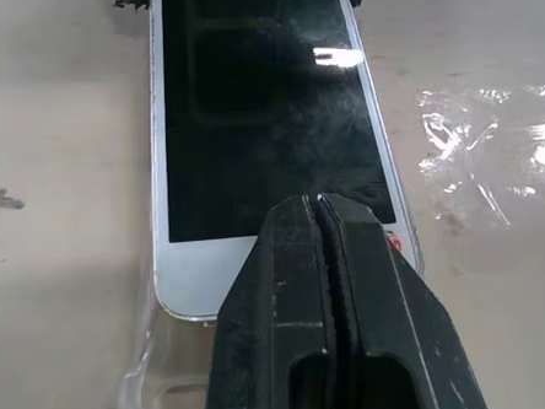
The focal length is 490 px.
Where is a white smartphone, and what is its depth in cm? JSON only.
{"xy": [265, 111], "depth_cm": 11.7}
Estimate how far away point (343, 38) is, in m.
0.131
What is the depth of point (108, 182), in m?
0.118
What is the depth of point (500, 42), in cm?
14.6
